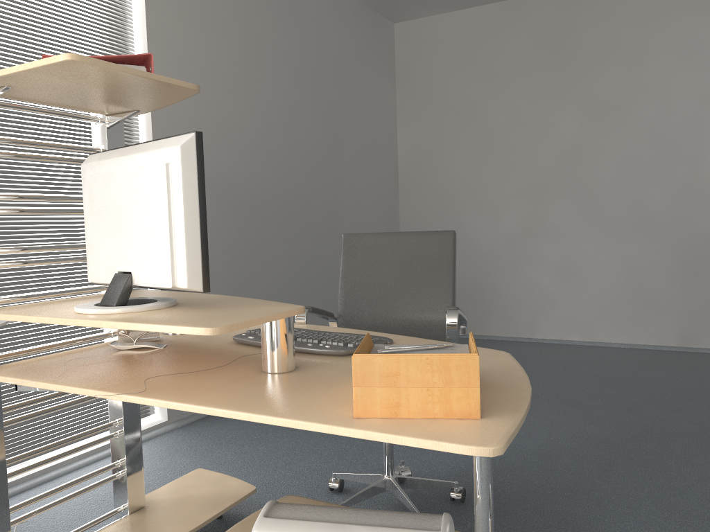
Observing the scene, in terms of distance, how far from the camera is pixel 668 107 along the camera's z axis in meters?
4.81

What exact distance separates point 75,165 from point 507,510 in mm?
2438

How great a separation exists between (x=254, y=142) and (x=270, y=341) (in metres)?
2.77

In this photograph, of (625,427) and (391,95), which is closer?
(625,427)

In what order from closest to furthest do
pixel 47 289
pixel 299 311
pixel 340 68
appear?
pixel 299 311
pixel 47 289
pixel 340 68

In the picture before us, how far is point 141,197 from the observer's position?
4.90 feet

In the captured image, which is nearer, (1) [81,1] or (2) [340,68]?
(1) [81,1]

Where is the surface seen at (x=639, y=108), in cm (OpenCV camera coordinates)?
(227, -126, 491)

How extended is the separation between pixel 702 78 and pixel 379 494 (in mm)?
4120

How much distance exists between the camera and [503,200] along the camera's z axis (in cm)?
549

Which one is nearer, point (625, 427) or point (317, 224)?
point (625, 427)

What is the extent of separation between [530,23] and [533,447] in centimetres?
383

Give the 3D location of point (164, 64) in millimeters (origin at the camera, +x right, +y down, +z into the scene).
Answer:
(-1031, -1091, 3329)

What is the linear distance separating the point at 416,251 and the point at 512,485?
1.03m

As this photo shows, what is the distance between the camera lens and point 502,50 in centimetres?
540

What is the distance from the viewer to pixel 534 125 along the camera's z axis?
209 inches

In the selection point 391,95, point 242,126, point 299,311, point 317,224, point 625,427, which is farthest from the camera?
point 391,95

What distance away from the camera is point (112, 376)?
58.9 inches

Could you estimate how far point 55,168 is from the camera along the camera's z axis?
284cm

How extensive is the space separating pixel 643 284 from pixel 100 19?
432 centimetres

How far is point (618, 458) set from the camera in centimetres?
274

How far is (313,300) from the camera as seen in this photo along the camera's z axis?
464cm

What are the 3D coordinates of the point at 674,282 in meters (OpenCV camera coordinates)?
(2.54, 0.13, 4.88)
